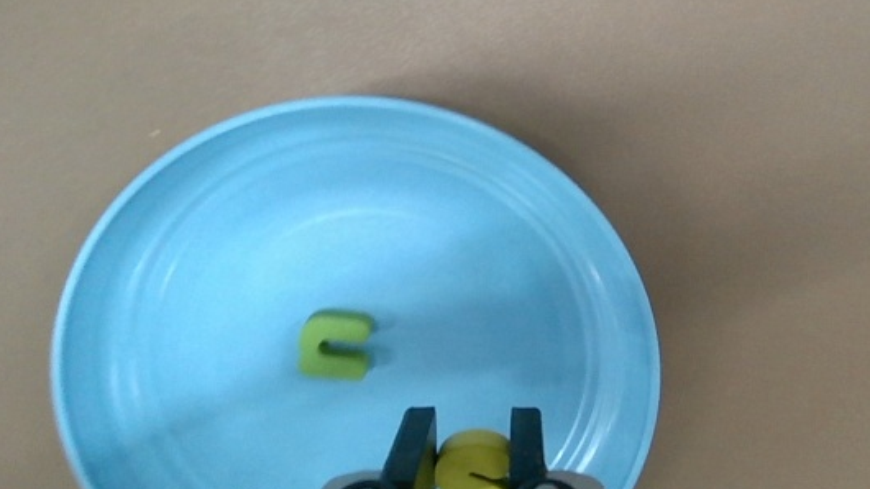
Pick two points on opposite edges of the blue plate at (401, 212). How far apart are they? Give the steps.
Physical span ≈ 18.6 cm
Edges: (55, 337), (642, 287)
Span in pixels = √((642 − 55)² + (337 − 287)²) = 589 px
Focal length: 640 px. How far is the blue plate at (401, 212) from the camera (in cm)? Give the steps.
Distance from the camera = focal length × physical span ÷ span in pixels = 640 × 18.6 ÷ 589 = 20.2 cm
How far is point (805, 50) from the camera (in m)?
0.218
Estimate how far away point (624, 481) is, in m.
0.222
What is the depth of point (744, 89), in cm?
21.9
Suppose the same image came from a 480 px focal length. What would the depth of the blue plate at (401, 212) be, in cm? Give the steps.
Distance from the camera = focal length × physical span ÷ span in pixels = 480 × 18.6 ÷ 589 = 15.2 cm
